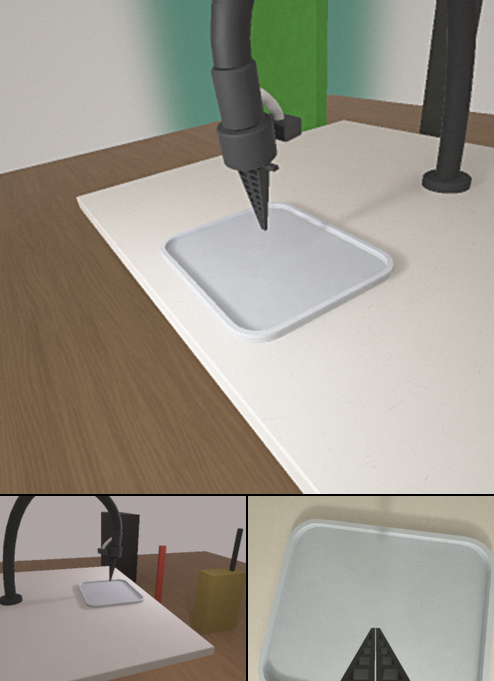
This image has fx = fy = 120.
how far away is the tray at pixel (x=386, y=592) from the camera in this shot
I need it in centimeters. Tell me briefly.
Maybe 18.4 cm.
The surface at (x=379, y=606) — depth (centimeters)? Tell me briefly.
Roughly 18.4 cm.
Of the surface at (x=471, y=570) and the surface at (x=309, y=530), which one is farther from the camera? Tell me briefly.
The surface at (x=309, y=530).
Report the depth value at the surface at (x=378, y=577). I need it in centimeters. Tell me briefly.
Roughly 18.7 cm.
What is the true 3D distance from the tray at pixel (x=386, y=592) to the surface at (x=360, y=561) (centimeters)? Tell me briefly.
roughly 6.2 cm
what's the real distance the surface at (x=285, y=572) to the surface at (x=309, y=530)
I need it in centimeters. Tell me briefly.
Roughly 7.8 cm in a straight line.
